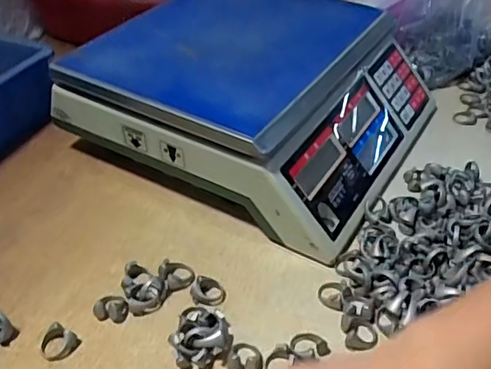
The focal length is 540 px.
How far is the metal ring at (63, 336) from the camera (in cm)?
37.7
